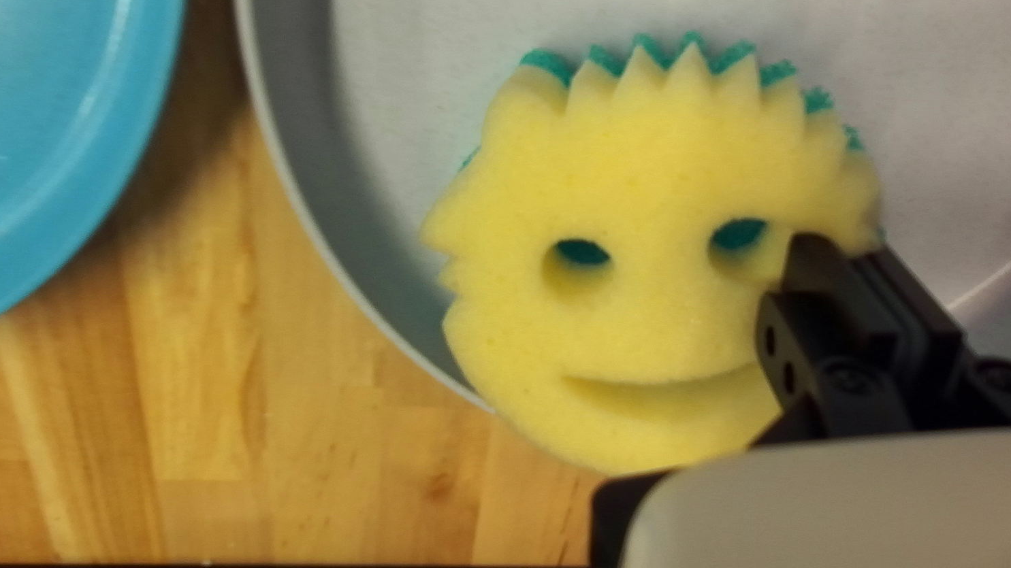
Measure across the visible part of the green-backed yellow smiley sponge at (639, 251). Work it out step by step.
Actual size ≈ 9.8 cm
Endpoints: (529, 439), (754, 55)
Apparent size = sqrt((754 - 529)^2 + (439 - 55)^2) = 445 px
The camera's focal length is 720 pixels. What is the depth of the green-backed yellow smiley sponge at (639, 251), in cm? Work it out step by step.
Distance from the camera = focal length * actual size / apparent size = 720 * 9.8 / 445 = 15.9 cm
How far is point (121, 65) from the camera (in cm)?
16.0
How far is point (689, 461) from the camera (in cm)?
17.1
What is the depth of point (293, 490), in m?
0.242
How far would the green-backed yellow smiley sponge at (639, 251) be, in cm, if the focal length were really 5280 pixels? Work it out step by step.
Distance from the camera = focal length * actual size / apparent size = 5280 * 9.8 / 445 = 116.3 cm
